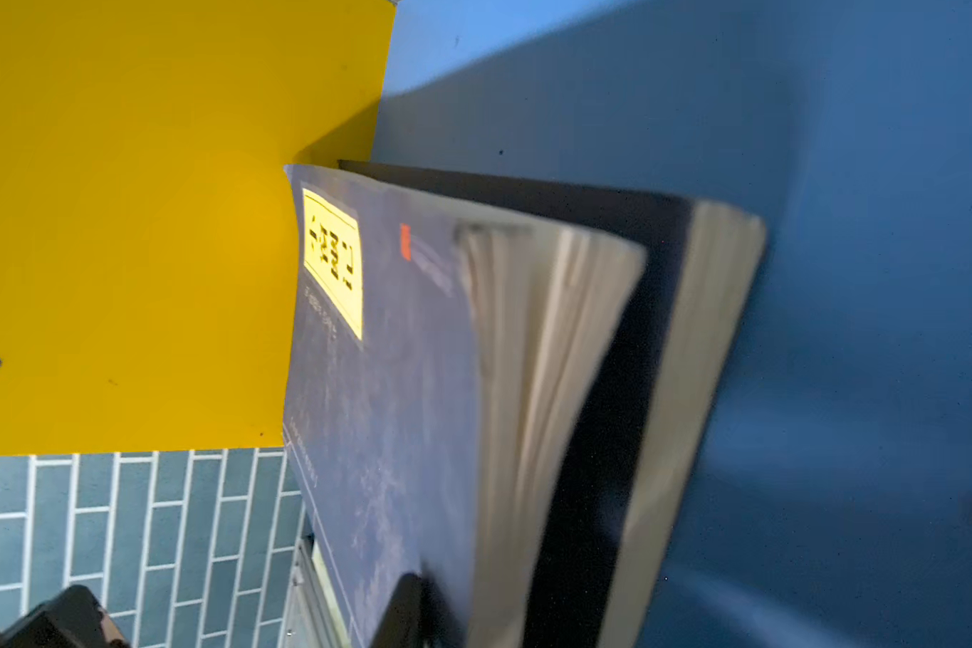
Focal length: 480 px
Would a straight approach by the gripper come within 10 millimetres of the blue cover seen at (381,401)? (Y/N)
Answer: N.
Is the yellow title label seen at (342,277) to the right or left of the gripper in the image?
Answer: left
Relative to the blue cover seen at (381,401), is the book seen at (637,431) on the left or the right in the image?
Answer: right
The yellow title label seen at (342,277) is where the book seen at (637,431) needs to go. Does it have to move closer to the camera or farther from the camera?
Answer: farther
